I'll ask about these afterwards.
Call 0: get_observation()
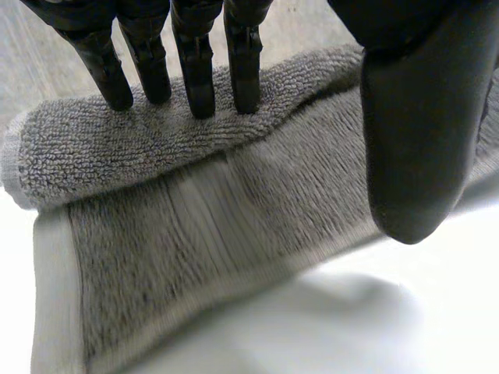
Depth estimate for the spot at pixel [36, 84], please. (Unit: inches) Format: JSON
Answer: {"result_in": 20.2}
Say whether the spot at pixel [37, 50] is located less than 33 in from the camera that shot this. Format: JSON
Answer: {"result": true}
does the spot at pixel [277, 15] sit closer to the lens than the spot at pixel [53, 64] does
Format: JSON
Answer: {"result": false}
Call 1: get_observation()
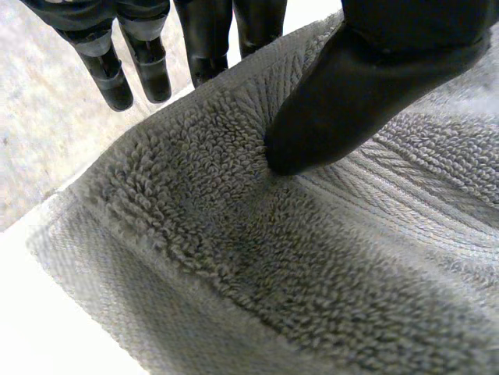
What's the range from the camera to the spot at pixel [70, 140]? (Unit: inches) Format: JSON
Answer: {"result_in": 19.8}
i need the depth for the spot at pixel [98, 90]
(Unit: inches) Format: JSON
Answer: {"result_in": 20.5}
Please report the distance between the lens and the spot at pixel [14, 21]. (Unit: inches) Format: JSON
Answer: {"result_in": 17.1}
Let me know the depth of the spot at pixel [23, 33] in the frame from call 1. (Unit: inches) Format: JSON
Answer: {"result_in": 17.4}
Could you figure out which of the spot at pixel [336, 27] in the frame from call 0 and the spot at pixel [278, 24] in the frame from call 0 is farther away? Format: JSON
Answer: {"result": "spot at pixel [336, 27] in the frame from call 0"}
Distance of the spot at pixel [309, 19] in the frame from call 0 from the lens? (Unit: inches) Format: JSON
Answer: {"result_in": 34.3}
